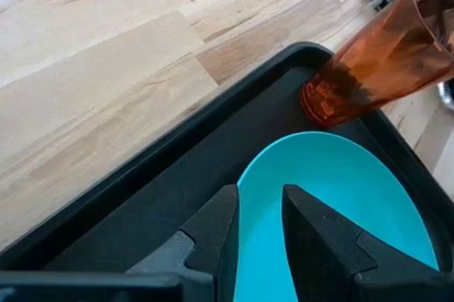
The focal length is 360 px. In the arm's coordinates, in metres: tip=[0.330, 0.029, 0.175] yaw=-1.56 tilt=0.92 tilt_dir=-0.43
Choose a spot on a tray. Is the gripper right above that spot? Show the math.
Tray: pixel (109, 228)
Where the gripper would land: (120, 266)
Gap right in the picture: about -0.013 m
Gap up in the picture: about 0.025 m
Picture right, in the arm's axes = (cos(yaw), sin(yaw)) = (cos(-1.56), sin(-1.56)) = (0.011, -1.000)
Picture up, in the arm's axes = (-sin(yaw), cos(yaw)) = (1.000, 0.011)
Move = gap right * picture right + gap up * picture up = -0.013 * (0.011, -1.000) + 0.025 * (1.000, 0.011) = (0.025, 0.013) m
Goal = tip + move = (0.330, 0.029) + (0.025, 0.013) = (0.355, 0.042) m
Length of the move = sqrt(0.025^2 + 0.013^2) = 0.028 m
Lined up (within 0.02 m)? 0.028 >= 0.02, so no
